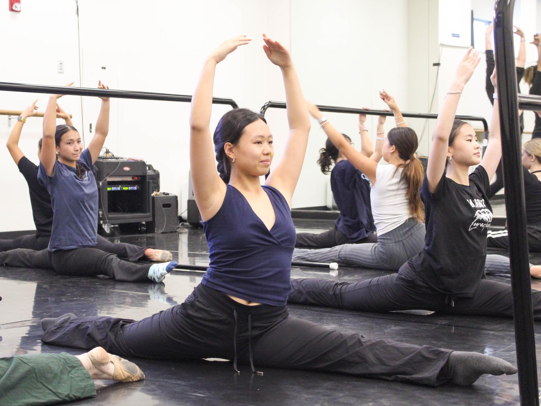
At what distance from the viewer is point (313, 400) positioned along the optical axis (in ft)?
5.55

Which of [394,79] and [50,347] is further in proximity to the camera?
[394,79]

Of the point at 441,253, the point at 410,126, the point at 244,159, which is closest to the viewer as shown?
the point at 244,159

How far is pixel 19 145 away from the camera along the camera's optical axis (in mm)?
6246

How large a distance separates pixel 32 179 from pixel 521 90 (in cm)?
547

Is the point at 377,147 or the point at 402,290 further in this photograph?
the point at 377,147

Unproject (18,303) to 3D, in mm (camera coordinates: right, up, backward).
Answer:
(-1222, -485, -3067)

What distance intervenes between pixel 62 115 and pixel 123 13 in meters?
3.52

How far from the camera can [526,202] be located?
15.3 feet

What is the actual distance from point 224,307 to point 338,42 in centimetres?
710

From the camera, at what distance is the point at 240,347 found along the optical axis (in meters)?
1.92

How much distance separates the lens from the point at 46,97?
20.9 feet

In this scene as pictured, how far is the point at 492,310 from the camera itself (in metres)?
2.70

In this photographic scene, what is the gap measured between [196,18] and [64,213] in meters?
4.70

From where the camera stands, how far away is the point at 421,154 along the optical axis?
7.92 m

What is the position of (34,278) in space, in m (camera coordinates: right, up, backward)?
(-1.41, -0.45, -3.79)

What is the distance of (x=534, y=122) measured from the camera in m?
7.63

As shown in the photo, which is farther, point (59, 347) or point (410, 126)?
point (410, 126)

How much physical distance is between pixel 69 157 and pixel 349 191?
6.61ft

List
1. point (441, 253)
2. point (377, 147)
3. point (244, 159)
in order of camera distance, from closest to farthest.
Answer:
point (244, 159) → point (441, 253) → point (377, 147)

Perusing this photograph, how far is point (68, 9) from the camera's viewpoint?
654 centimetres

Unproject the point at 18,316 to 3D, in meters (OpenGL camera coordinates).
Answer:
(-1.10, -0.50, -2.78)

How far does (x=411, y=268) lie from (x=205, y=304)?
3.60 ft
